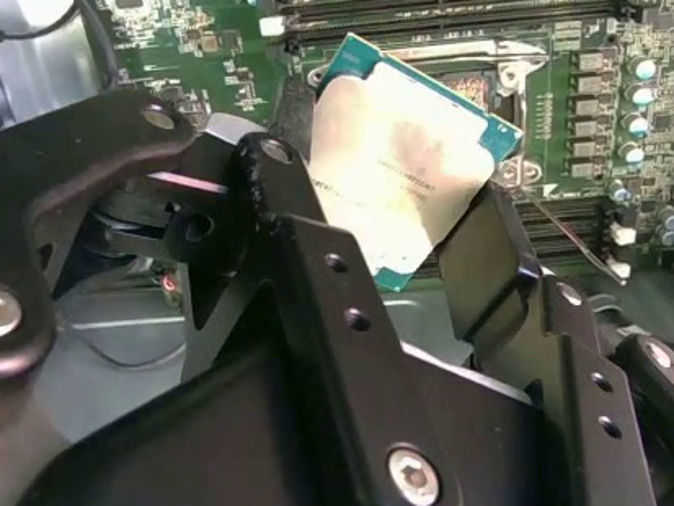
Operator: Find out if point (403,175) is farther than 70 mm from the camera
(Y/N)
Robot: Y
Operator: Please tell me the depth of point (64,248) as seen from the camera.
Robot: Somewhere near 9.2 cm.
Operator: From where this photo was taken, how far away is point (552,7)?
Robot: Somewhere near 26.0 cm.
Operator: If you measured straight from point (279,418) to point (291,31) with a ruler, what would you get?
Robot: Roughly 21.9 cm.
